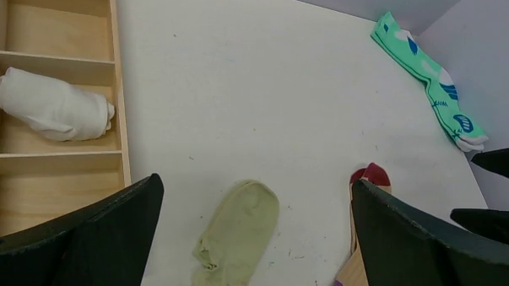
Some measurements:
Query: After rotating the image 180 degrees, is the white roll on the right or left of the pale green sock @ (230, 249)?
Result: right
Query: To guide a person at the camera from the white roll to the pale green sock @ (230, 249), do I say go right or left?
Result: right
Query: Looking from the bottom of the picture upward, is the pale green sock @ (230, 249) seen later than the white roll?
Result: no
